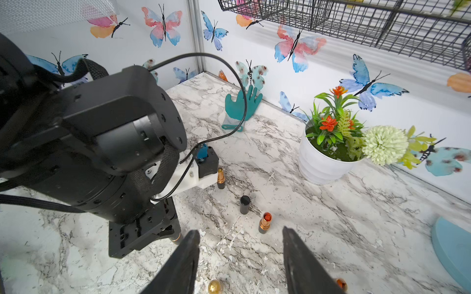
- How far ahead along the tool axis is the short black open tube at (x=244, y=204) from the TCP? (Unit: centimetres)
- 17.8 centimetres.
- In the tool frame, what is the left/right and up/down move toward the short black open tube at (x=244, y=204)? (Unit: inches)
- Right by 0.6 inches / down by 6.0 inches.
